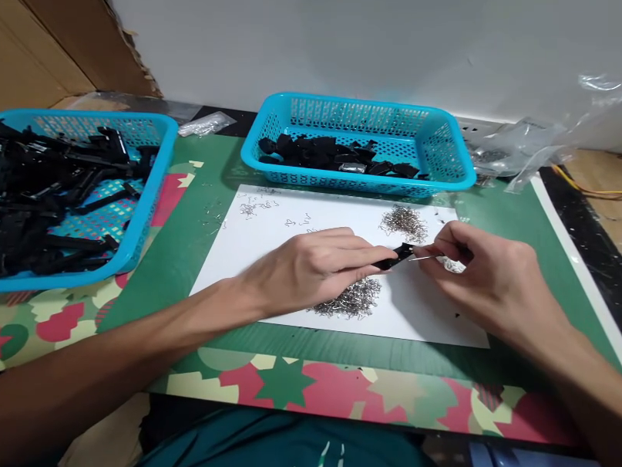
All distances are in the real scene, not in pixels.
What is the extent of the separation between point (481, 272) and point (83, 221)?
410mm

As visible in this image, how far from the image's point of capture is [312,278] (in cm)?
19.5

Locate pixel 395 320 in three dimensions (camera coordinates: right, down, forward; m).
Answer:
(0.085, 0.114, 0.260)

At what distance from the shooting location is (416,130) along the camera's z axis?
38.5cm

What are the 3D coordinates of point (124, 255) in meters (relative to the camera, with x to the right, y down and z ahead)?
(-0.156, 0.024, 0.208)

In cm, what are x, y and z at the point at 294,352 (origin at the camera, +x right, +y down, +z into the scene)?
(-1.5, 14.3, 24.1)

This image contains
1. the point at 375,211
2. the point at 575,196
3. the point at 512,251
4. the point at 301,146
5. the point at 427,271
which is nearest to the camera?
the point at 512,251

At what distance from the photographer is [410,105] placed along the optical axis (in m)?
0.352

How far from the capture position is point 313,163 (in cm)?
29.3

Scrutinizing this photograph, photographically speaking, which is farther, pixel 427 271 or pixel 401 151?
pixel 401 151

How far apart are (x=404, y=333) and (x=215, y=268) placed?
20.8cm

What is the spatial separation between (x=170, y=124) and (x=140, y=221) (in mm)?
178

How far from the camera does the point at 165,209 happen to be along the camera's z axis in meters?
0.299

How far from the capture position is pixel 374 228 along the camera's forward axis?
312 mm

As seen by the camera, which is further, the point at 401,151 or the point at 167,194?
the point at 401,151

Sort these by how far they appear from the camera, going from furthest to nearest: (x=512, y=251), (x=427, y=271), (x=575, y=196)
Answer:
1. (x=575, y=196)
2. (x=427, y=271)
3. (x=512, y=251)

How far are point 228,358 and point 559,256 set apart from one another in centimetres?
41.0

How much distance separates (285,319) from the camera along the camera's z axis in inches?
9.90

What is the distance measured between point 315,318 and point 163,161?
271 mm

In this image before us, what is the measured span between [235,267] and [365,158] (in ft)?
0.832

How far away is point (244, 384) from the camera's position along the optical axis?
226 millimetres

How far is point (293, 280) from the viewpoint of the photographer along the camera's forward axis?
199mm

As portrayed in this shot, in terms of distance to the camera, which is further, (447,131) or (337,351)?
(447,131)
